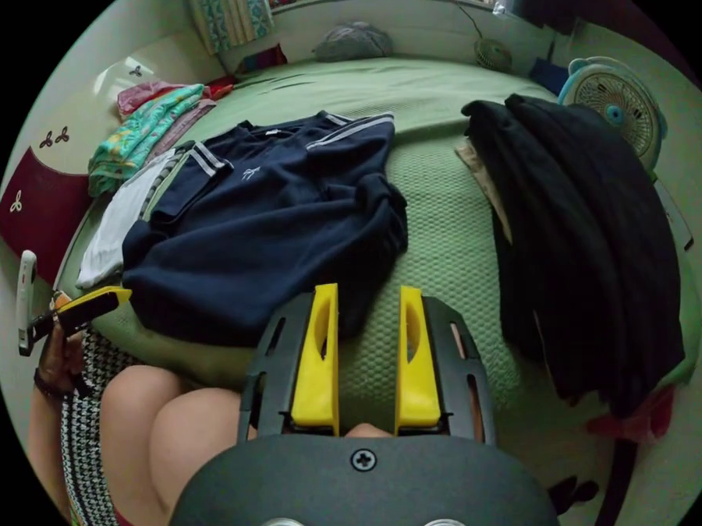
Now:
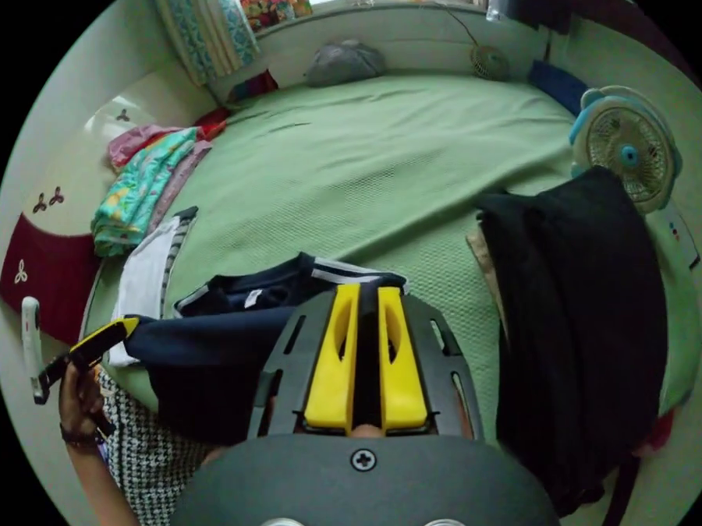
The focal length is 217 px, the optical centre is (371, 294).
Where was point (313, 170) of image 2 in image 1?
[309, 108]
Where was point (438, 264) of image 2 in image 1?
[425, 164]
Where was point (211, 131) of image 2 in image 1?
[217, 92]
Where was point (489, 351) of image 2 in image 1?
[484, 240]
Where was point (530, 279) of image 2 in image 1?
[519, 137]
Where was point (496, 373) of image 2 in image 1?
[495, 262]
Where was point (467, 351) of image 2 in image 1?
[458, 236]
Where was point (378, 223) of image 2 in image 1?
hidden
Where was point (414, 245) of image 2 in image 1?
[401, 150]
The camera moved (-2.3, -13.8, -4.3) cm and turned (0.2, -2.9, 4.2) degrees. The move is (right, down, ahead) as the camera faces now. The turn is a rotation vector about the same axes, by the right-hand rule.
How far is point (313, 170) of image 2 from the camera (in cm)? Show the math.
Match in image 1: (309, 108)
Lens distortion: too large to triangulate
Depth ≈ 43.6 cm
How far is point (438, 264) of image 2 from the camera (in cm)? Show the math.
Match in image 1: (425, 164)
Lens distortion: too large to triangulate
Depth ≈ 30.0 cm
